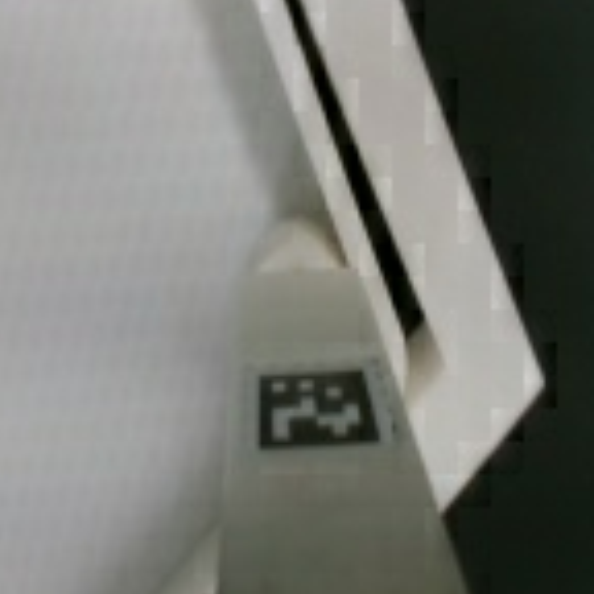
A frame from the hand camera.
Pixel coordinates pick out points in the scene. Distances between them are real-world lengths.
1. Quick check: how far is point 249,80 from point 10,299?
The direct distance between point 249,80 and point 10,299 works out to 84 millimeters.
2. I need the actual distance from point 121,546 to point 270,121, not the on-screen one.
The real-world distance between point 121,546 and point 270,121 is approximately 92 millimeters.
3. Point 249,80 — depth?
By my estimate, point 249,80 is 196 millimeters from the camera.
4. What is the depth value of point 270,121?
The z-distance from the camera to point 270,121 is 197 millimeters.
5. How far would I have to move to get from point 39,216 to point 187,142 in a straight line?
The 3D distance between point 39,216 and point 187,142 comes to 47 millimeters.
